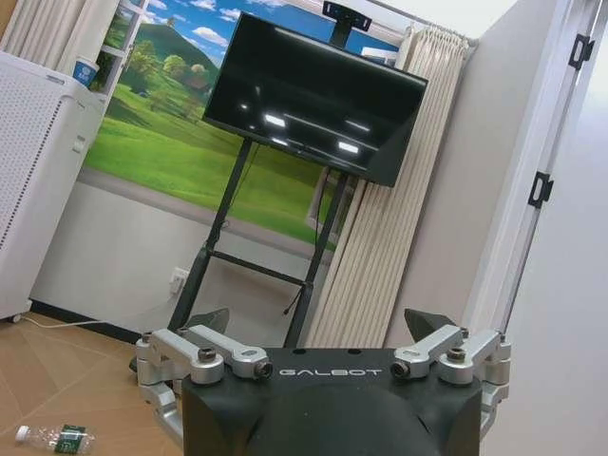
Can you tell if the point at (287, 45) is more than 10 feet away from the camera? no
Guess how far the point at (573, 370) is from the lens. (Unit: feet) Depth: 3.7 feet.
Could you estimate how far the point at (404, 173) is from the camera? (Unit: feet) 6.2 feet from the camera.
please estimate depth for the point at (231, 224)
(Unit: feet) About 6.4 feet from the camera.
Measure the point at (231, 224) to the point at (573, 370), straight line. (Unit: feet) The distance is about 5.0 feet.
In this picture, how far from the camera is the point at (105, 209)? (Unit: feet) It's roughly 6.2 feet from the lens.
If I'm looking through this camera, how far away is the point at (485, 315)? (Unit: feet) Around 4.1 feet.
